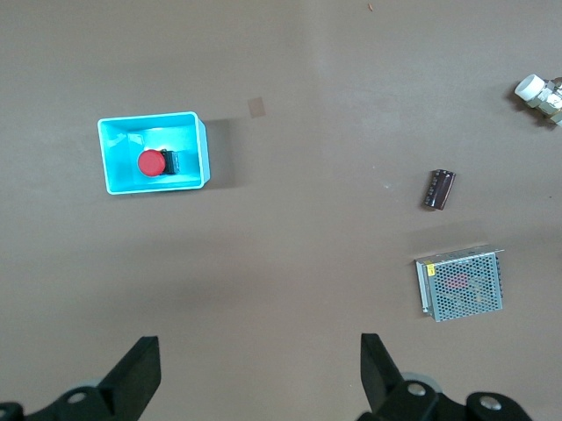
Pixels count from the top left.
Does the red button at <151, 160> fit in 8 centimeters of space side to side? yes
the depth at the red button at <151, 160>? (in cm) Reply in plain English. The camera's distance to the red button at <151, 160> comes out to 48.0 centimeters.
